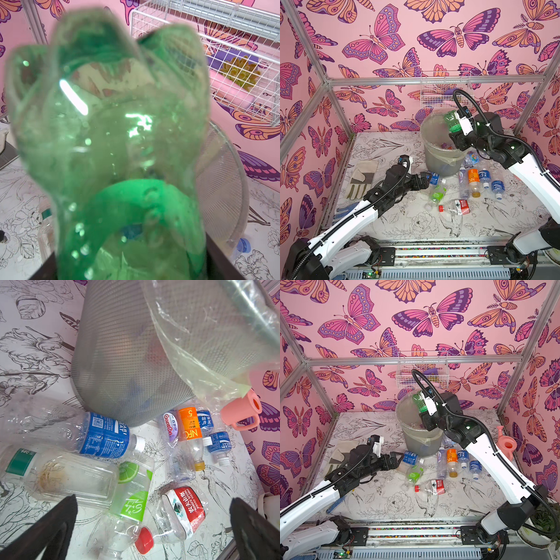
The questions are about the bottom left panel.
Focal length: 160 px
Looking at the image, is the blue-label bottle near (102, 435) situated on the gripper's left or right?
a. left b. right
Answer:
a.
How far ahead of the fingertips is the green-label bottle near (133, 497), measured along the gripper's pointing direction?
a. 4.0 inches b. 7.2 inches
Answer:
a.
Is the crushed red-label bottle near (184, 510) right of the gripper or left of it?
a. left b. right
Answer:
b.
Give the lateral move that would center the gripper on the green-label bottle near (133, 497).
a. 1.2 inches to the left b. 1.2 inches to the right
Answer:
a.
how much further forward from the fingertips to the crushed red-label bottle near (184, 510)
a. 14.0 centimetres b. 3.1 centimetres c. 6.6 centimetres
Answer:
a.
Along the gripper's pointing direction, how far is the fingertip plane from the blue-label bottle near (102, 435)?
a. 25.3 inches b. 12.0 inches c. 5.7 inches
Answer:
c.
